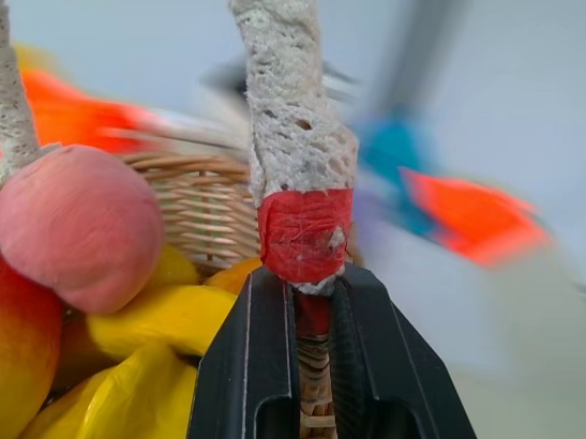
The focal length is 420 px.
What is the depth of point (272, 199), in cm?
7.4
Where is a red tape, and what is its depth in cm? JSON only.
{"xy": [300, 232], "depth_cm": 7.4}
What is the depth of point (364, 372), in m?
0.06
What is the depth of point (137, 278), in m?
0.17
